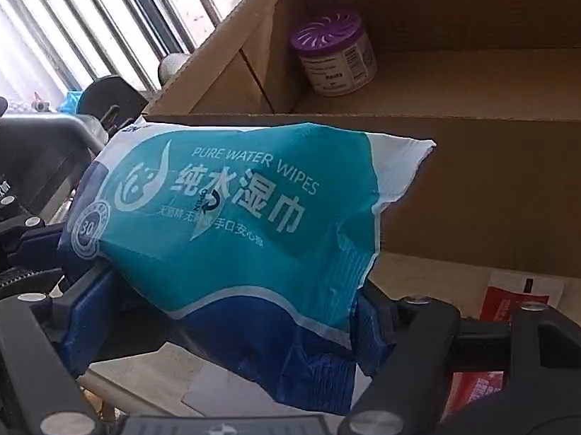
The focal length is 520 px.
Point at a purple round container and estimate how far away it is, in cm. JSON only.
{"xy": [331, 45], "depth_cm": 43.1}
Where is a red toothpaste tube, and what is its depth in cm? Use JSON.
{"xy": [508, 288], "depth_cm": 24.9}
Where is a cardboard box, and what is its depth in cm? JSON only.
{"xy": [512, 39], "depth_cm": 38.0}
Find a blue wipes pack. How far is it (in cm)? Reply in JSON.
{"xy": [248, 233], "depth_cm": 10.2}
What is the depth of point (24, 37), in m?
1.67
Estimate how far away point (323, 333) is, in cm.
10.0
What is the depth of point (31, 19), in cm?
157.9
